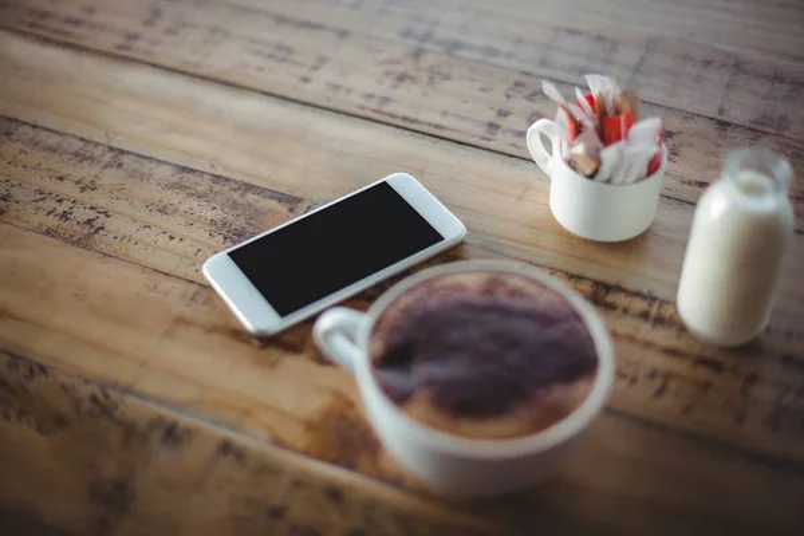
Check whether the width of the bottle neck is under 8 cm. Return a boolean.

true

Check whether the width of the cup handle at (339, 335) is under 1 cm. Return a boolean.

false

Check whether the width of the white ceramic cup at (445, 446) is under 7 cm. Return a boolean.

false

